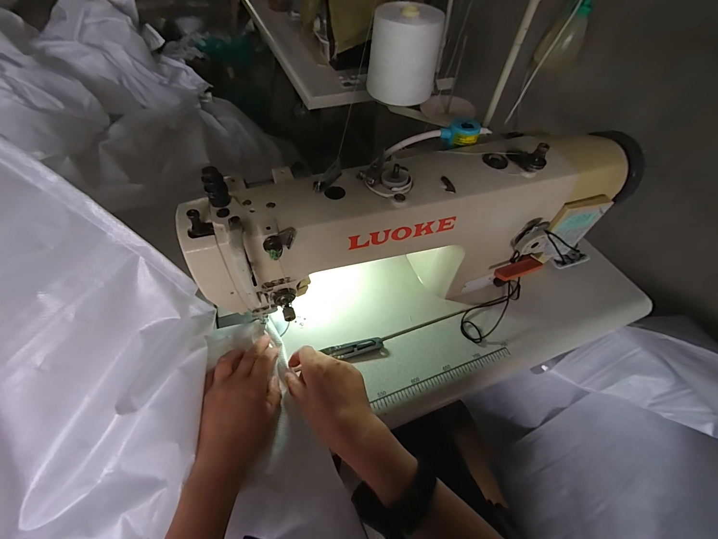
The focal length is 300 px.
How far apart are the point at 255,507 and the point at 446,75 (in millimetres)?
1275

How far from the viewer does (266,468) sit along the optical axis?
1.133 ft

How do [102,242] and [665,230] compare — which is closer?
[102,242]

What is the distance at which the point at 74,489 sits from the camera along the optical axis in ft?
1.025

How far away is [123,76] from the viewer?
0.827 meters

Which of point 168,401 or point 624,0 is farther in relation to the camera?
point 624,0

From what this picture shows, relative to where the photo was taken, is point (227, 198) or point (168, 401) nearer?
point (227, 198)

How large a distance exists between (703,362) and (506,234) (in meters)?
0.429

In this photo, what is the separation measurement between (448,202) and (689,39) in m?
0.766

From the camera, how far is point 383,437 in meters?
0.316

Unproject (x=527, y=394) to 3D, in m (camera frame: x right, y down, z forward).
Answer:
(0.341, 0.253, 0.611)

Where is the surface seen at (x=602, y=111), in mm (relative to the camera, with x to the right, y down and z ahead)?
(596, -385, 739)

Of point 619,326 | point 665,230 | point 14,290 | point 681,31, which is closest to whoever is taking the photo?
point 14,290

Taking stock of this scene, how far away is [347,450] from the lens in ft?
1.027

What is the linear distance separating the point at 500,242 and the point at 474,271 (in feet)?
0.197

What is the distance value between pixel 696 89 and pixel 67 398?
117.6 cm

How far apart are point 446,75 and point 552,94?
1.344 feet

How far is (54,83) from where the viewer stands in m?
0.669

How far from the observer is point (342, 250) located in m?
0.320

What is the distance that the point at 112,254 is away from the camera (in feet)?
1.004

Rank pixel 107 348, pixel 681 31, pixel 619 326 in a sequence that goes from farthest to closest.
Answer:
pixel 681 31 > pixel 619 326 > pixel 107 348

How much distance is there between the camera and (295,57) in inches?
50.89

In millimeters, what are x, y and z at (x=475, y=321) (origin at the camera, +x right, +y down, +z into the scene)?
(187, 84, 484)
